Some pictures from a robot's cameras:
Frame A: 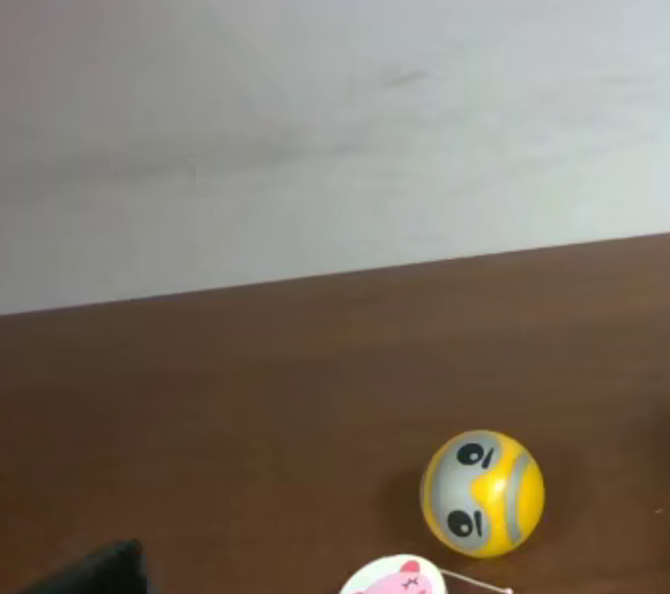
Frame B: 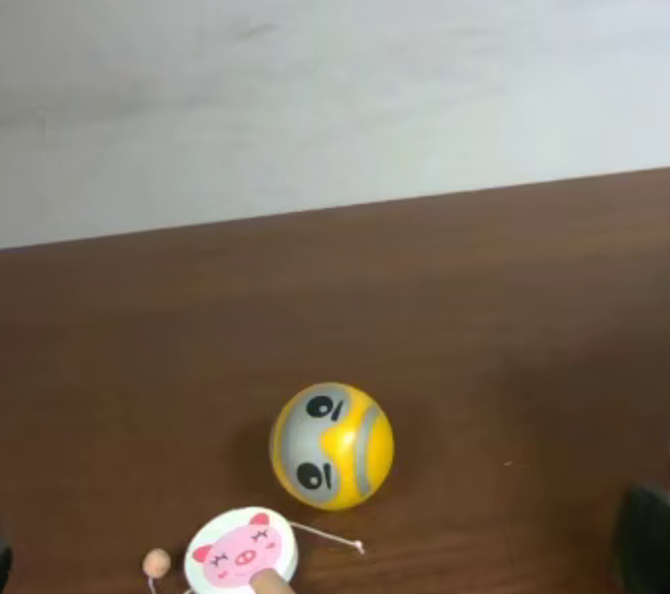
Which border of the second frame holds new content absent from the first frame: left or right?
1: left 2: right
2: right
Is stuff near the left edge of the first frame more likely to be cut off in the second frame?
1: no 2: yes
2: yes
